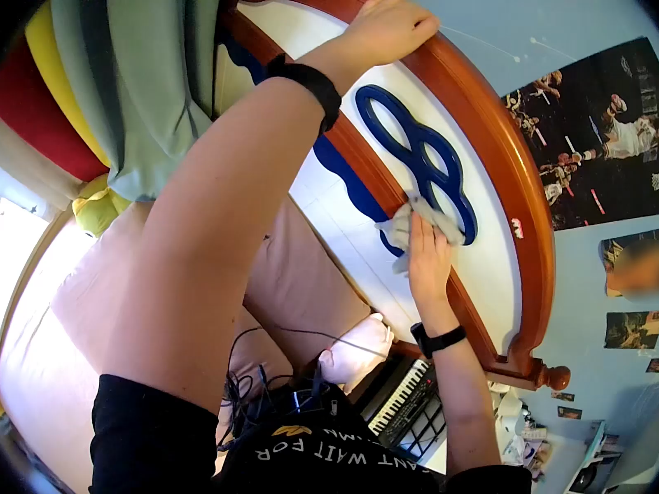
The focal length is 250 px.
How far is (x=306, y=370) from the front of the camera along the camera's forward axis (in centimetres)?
72.9

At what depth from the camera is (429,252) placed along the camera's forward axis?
374mm

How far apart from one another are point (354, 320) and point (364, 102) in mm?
663

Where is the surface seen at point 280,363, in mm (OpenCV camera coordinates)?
(-141, 330, 658)

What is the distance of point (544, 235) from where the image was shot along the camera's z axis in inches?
9.65

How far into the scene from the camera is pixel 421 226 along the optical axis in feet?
1.269

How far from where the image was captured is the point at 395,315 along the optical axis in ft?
2.666

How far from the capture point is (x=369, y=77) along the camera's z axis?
305 millimetres

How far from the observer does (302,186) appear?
0.704m

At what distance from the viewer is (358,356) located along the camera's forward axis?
735 mm

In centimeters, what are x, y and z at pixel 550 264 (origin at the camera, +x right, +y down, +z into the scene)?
(31.6, 2.3, 25.8)

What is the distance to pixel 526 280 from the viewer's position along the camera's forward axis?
0.305 m

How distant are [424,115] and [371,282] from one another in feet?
1.862

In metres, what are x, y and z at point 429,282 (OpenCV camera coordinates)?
(0.157, 0.056, 0.374)

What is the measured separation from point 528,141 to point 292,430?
536 millimetres
